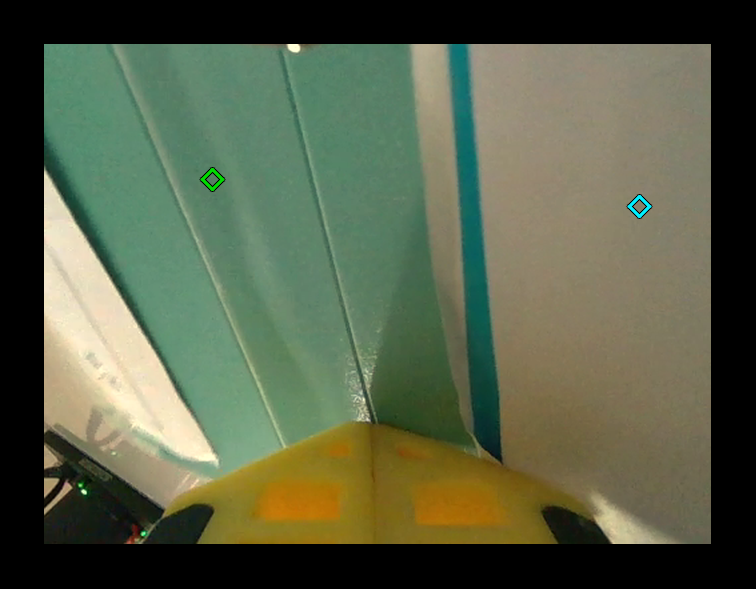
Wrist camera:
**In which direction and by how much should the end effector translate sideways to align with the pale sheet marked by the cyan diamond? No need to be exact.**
right by 0.02 m

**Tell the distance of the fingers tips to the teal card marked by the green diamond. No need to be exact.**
about 0.05 m

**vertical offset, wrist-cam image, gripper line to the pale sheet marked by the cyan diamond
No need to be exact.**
up by 0.06 m

